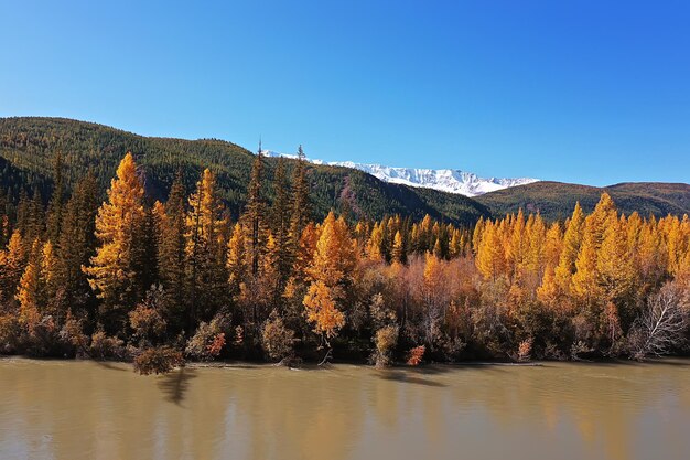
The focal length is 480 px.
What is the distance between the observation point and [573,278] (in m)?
51.7

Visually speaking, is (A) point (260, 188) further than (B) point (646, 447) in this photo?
Yes

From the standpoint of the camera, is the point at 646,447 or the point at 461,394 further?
the point at 461,394

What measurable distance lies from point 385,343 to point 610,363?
23.2 metres

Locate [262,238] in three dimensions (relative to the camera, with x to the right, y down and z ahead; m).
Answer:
(-8.15, 0.88, 47.56)

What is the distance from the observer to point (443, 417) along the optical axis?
29.0 metres

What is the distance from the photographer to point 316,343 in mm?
42406

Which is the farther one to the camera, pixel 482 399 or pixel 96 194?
pixel 96 194

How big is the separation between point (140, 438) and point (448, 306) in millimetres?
30694

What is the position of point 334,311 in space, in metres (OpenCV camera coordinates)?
(-0.88, 6.87, 40.34)

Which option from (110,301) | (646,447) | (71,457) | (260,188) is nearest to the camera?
(71,457)

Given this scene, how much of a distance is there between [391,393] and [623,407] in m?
15.5

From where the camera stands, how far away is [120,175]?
40.6 meters

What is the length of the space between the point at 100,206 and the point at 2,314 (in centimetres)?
1195

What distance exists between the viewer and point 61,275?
41.4 m

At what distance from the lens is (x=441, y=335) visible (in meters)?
44.2

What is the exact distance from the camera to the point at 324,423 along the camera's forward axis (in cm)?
2722

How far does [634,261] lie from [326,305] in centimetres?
4033

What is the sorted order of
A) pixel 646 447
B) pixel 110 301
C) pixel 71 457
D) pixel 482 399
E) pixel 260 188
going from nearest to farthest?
pixel 71 457 < pixel 646 447 < pixel 482 399 < pixel 110 301 < pixel 260 188

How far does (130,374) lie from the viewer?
35.6 meters

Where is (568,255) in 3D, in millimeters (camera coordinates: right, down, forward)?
(29411, 3340, 63156)

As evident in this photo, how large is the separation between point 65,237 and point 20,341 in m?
9.38

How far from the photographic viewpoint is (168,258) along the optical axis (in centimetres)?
4409
